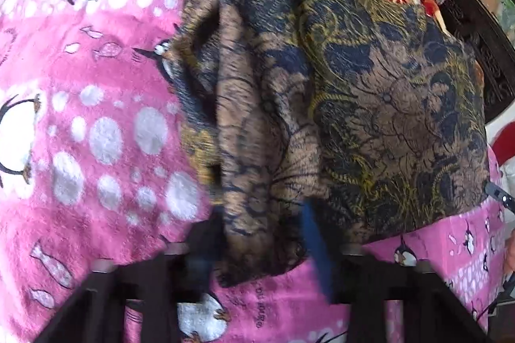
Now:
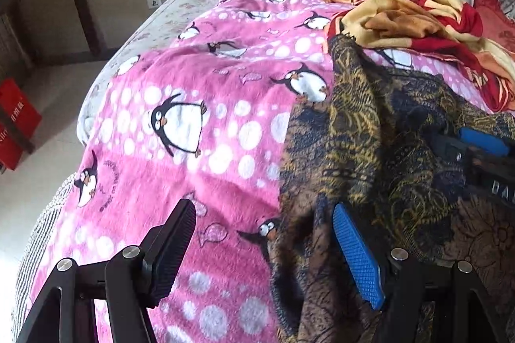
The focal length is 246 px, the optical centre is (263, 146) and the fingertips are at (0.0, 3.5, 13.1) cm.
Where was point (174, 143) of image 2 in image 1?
out of view
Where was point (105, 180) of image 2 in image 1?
[2, 44]
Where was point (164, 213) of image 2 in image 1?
[60, 45]
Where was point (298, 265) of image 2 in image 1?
[198, 69]
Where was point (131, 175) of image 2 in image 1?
[29, 31]
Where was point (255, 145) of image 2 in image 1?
out of view
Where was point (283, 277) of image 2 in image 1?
[186, 73]
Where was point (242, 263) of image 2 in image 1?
[136, 73]
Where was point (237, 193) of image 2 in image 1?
[134, 20]
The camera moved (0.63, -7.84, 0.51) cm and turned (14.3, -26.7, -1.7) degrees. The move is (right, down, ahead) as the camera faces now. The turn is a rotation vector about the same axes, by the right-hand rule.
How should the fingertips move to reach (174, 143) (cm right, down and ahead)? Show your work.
Same point in image 1: out of view, so can't triangulate
Estimated depth ≈ 18.9 cm
Right of the camera ≈ -7.1 cm
Down from the camera ≈ -0.2 cm
Offset = (right, down, depth) − fingertips = (-7.1, -0.2, 18.9) − (0.0, 3.5, 13.1) = (-7.1, -3.7, 5.8) cm
Is that point where the fingertips would close? no
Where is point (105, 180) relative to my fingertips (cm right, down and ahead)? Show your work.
Same point in image 1: (2, 44)
Lens distortion: too large to triangulate
Estimated depth ≈ 18.2 cm
Right of the camera ≈ -13.8 cm
Down from the camera ≈ 3.0 cm
Offset = (right, down, depth) − fingertips = (-13.8, 3.0, 18.2) − (0.0, 3.5, 13.1) = (-13.8, -0.5, 5.1) cm
Is that point where the fingertips would close? no
